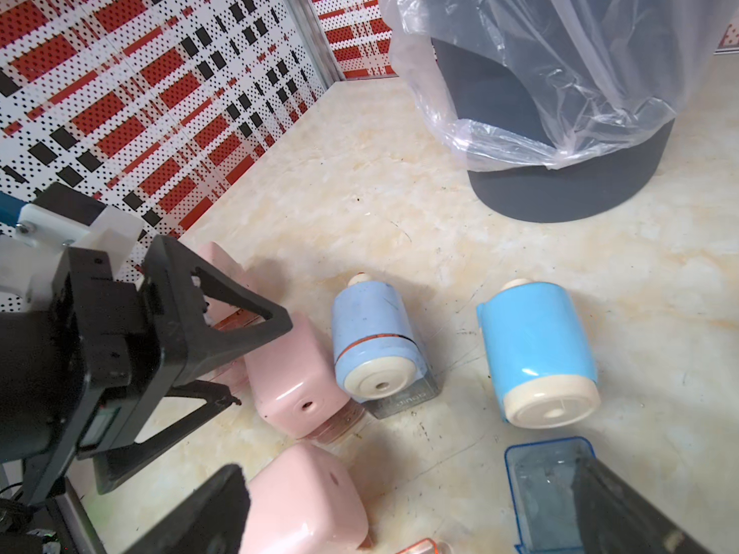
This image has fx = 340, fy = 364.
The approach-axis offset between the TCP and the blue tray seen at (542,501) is 7.5 cm.
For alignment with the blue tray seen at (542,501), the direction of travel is right.
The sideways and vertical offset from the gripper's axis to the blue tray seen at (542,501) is 8.4 cm right and 11.4 cm down.
